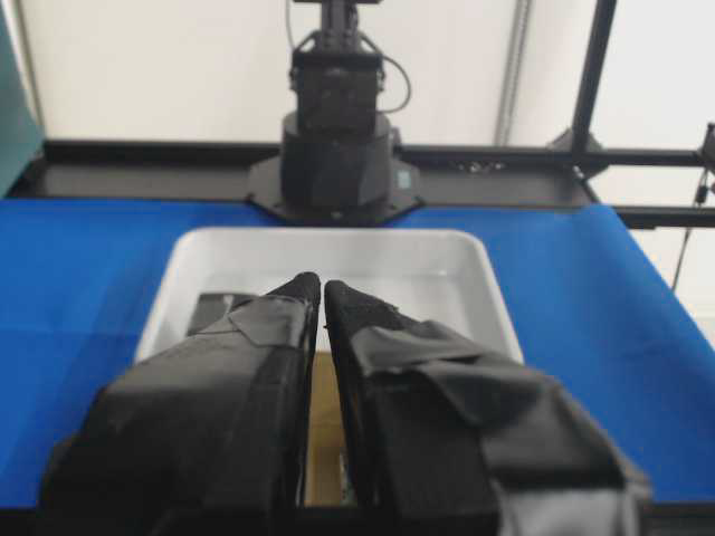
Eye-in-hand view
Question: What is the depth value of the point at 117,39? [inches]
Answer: 49.8

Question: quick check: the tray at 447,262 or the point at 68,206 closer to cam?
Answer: tray at 447,262

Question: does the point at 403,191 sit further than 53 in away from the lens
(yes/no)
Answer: no

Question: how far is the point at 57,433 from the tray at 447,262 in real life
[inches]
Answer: 14.5

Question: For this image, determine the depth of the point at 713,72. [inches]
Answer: 51.4

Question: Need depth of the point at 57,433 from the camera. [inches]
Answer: 19.6

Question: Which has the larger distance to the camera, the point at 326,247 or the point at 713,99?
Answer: point at 713,99

